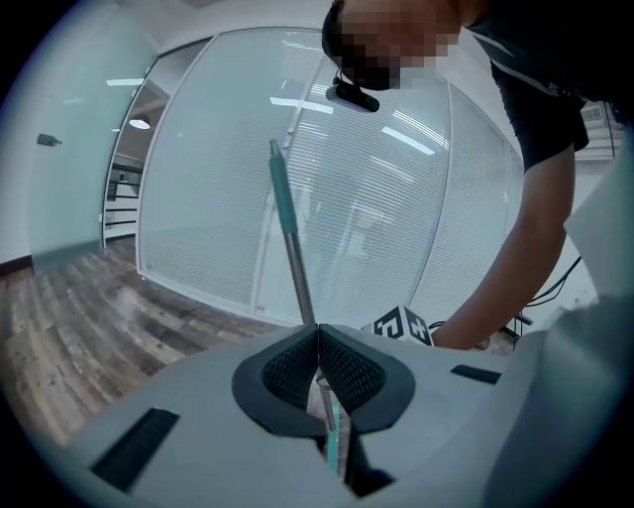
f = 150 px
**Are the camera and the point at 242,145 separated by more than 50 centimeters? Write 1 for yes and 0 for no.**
1

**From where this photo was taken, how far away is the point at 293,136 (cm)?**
~71.5 centimeters

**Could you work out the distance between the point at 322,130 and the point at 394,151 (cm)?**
~45.7 centimeters

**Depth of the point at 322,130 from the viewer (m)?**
~0.716 meters

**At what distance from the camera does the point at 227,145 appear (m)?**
~0.697 meters

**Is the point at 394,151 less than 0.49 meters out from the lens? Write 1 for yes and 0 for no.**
0

